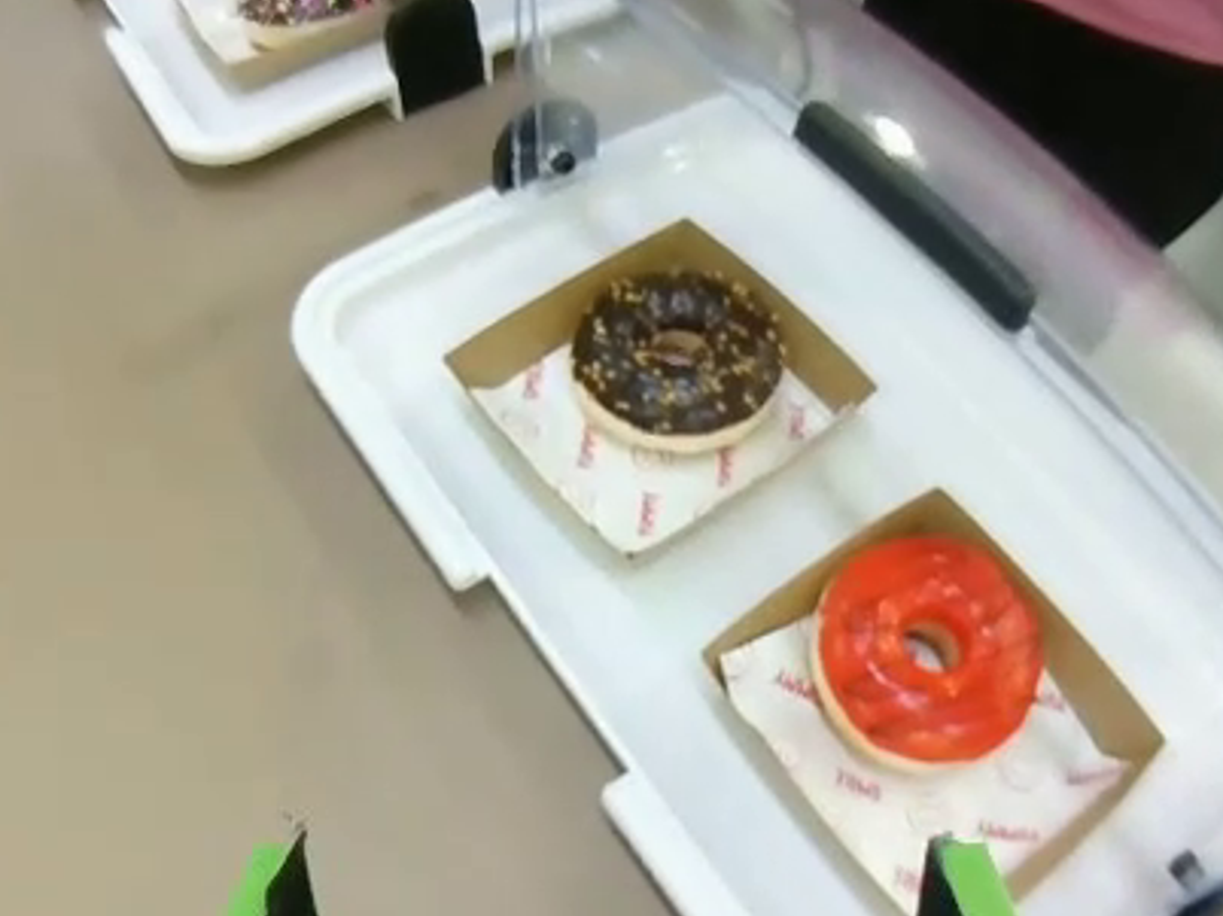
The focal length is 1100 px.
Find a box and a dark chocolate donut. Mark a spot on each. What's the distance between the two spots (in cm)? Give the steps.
Box: at (597, 476), depth ≈ 47.2 cm
Dark chocolate donut: at (676, 354), depth ≈ 47.7 cm
Gap in the image plane ≈ 6.4 cm
Depth gap = 47.7 − 47.2 = 0.5 cm
Total distance = √(gap in the image plane² + depth gap²) = √(6.4² + 0.5²) = 6.4 cm
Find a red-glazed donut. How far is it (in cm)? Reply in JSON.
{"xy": [914, 597], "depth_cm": 41.3}
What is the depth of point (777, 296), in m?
0.48
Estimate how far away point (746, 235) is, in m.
0.53
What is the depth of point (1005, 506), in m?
0.47
